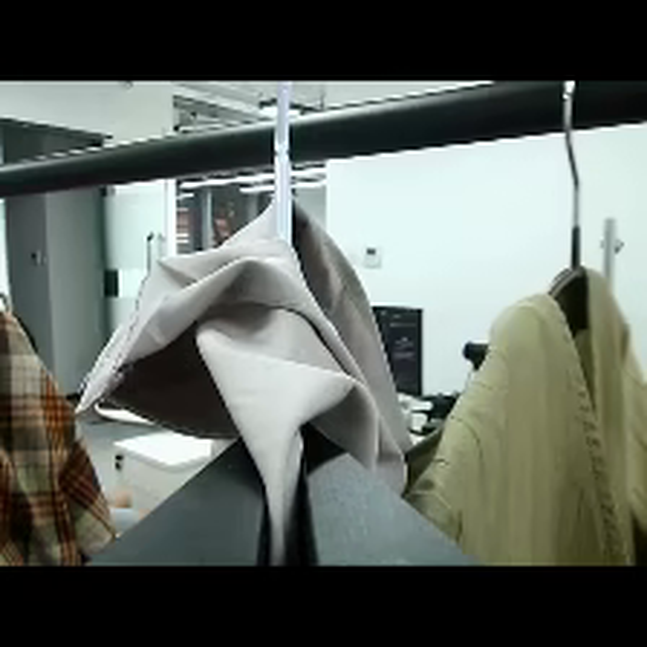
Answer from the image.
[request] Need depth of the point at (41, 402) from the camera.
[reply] Roughly 967 mm from the viewpoint.
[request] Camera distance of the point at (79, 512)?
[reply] 1019 mm or so.
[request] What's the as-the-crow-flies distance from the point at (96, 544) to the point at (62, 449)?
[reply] About 170 mm, straight-line.
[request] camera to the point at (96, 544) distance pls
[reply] About 1043 mm.
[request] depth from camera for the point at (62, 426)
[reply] Looks like 994 mm.
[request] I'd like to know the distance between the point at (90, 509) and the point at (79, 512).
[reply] About 21 mm.
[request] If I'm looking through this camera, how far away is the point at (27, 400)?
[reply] Somewhere near 949 mm.
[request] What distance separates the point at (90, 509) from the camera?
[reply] Somewhere near 1035 mm.
